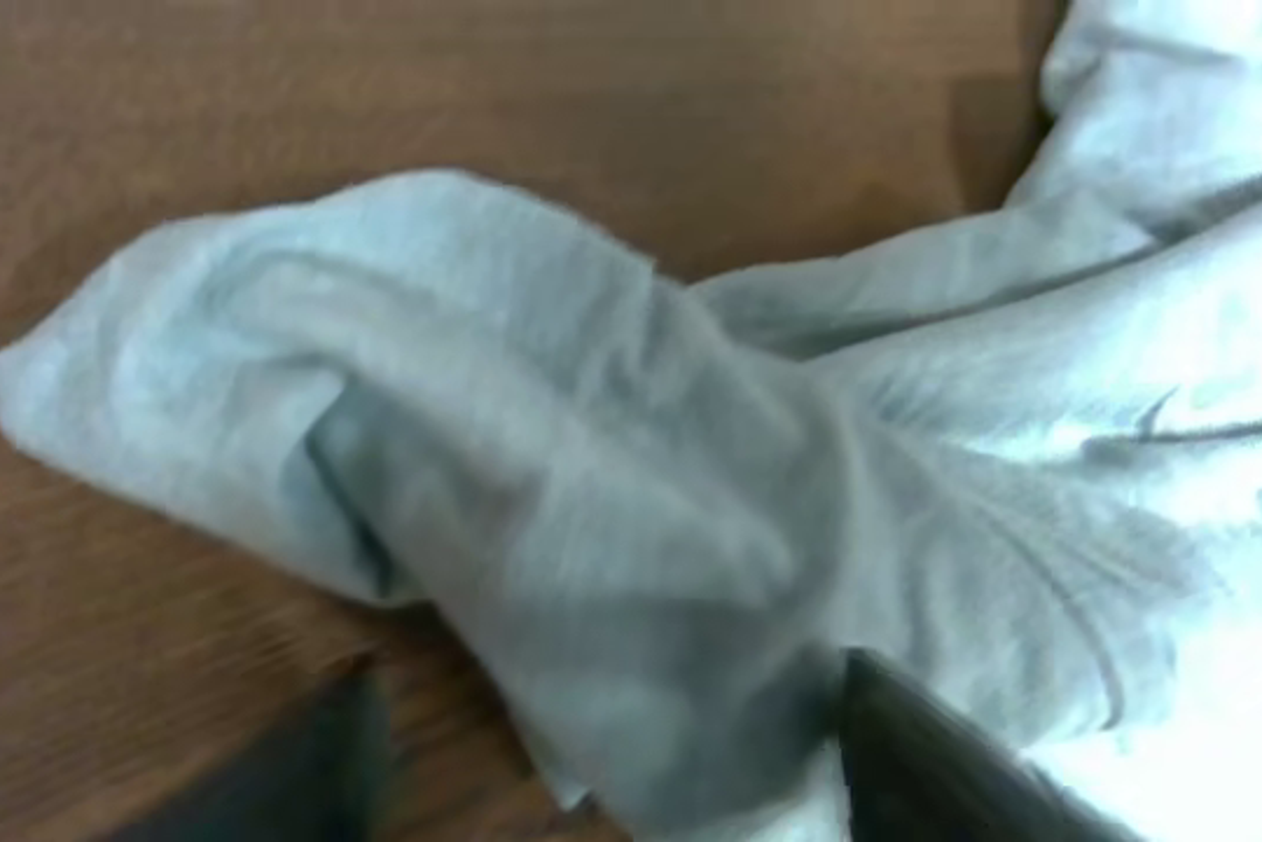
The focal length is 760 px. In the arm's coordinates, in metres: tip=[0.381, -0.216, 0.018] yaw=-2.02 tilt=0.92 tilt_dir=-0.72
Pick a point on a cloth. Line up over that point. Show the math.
Cloth: at (971, 447)
Spot straight below the gripper: (609, 691)
Gap right in the picture ≈ 0.084 m
Gap up in the picture ≈ 0.052 m
Picture right, in the arm's axes = (cos(yaw), sin(yaw)) = (cos(-2.02), sin(-2.02)) = (-0.434, -0.901)
Picture up, in the arm's axes = (-sin(yaw), cos(yaw)) = (0.901, -0.434)
Move = gap right * picture right + gap up * picture up = 0.084 * (-0.434, -0.901) + 0.052 * (0.901, -0.434) = (0.010, -0.098) m
New position = tip + move = (0.381, -0.216) + (0.010, -0.098) = (0.391, -0.314) m
Distance to move = sqrt(0.010^2 + (-0.098)^2) = 0.099 m
Already lined up (within 0.02 m)? 0.099 >= 0.02, so no
